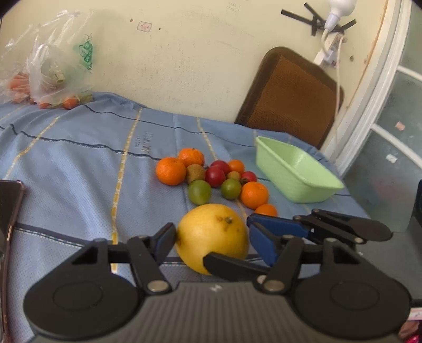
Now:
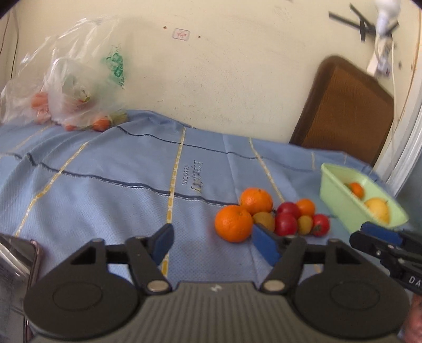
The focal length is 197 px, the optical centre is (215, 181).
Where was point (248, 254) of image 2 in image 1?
[181, 194]
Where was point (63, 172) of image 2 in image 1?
[40, 138]
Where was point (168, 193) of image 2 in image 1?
[122, 151]
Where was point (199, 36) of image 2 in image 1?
[159, 28]
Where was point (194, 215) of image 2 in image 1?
[141, 167]
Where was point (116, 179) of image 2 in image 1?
[83, 142]
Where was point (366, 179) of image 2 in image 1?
[304, 154]
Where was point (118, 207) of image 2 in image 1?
[84, 160]
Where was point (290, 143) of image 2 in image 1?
[235, 123]
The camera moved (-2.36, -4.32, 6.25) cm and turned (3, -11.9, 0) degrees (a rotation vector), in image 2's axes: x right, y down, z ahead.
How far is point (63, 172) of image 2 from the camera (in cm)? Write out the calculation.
In image 1: (40, 138)
Lens distortion: too large to triangulate
Estimated depth: about 20.3 cm
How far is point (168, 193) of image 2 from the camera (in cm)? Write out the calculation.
In image 1: (122, 151)
Lens distortion: too large to triangulate
Estimated depth: about 23.2 cm
